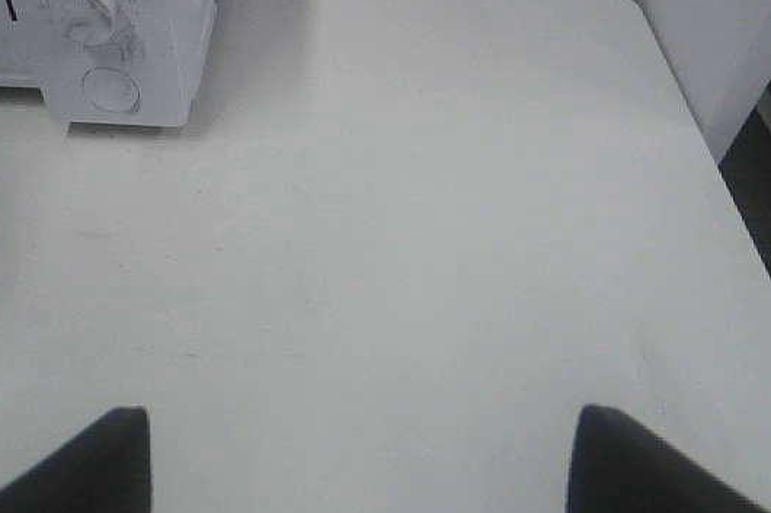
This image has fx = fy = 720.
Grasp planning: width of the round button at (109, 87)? About 3.5 centimetres
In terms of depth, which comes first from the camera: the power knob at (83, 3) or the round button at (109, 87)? The power knob
